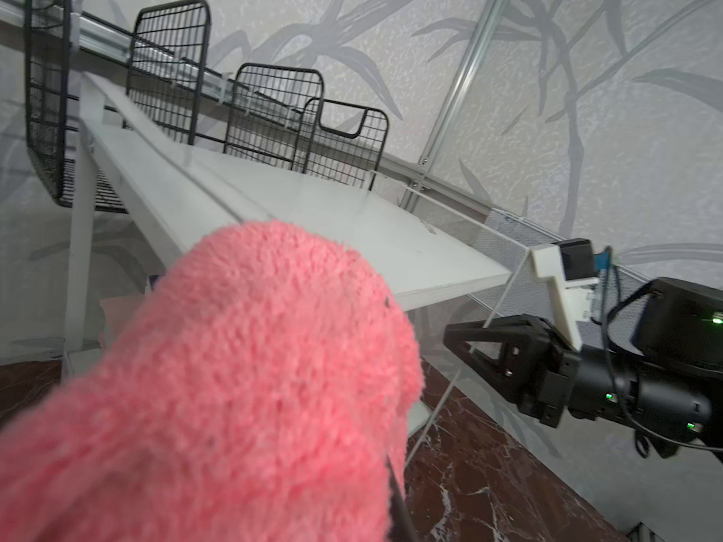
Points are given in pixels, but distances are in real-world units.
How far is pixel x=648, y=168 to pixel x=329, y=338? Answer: 79.0 cm
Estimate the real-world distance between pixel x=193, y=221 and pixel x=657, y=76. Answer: 83.0 cm
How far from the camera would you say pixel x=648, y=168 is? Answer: 61.3 cm
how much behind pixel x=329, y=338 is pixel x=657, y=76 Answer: 53.2 cm
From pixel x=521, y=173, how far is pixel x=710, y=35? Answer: 33.1 cm
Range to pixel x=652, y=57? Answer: 60.2 cm
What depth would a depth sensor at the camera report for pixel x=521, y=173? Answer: 74.3 cm
